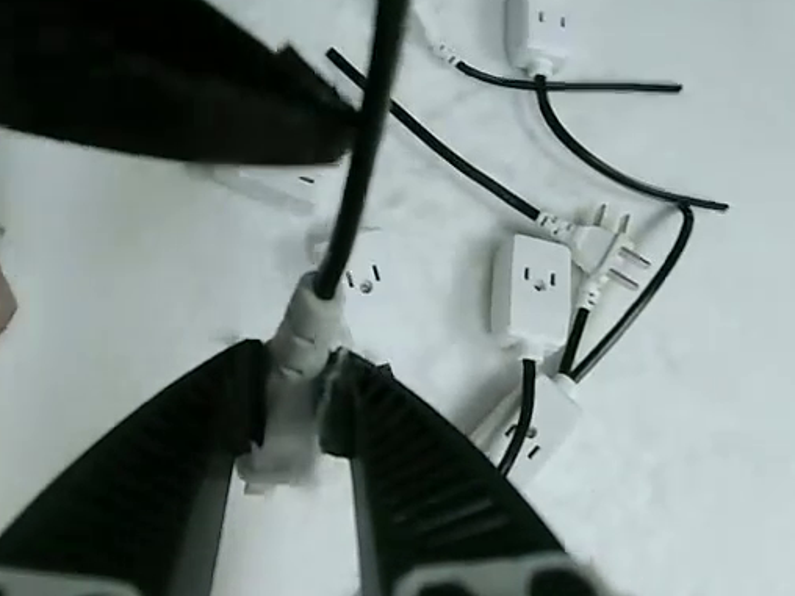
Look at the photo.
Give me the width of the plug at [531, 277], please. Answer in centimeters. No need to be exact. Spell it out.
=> Three centimetres.
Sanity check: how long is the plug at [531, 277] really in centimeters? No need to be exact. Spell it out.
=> Six centimetres.
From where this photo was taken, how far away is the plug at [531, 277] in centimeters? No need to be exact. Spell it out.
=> Thirty-one centimetres.
